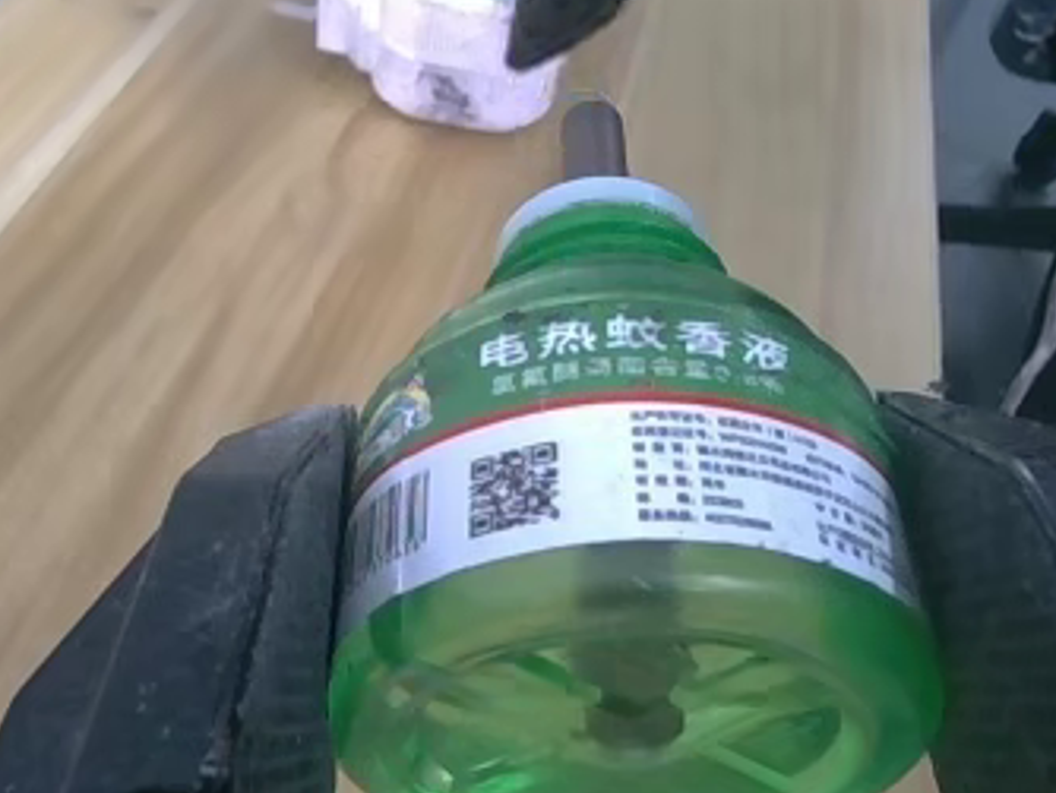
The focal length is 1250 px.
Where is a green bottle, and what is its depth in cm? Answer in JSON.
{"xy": [624, 544], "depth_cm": 7.0}
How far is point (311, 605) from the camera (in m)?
0.076
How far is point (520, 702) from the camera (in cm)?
7.8
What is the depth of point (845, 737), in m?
0.081
